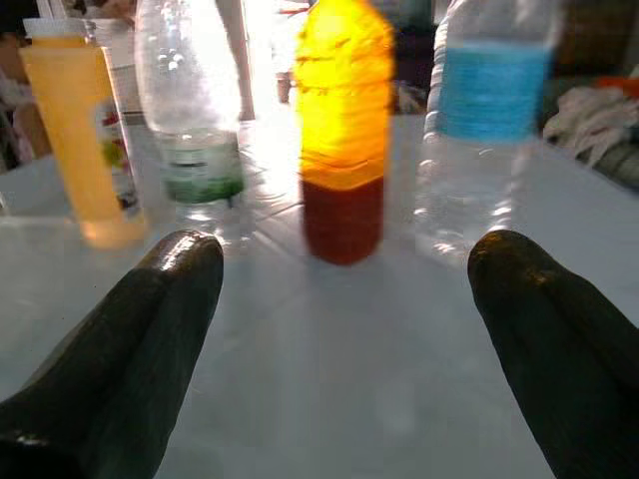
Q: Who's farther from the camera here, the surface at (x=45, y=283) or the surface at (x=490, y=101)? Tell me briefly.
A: The more distant is the surface at (x=45, y=283).
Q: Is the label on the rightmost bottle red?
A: No, it is blue.
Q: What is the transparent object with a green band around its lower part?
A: It is a clear plastic bottle.
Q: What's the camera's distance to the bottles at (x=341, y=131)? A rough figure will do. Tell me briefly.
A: Estimated at 0.26 m.
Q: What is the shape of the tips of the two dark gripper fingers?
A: Rounded.
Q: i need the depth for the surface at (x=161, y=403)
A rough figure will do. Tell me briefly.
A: The surface at (x=161, y=403) sits about 0.07 m away.
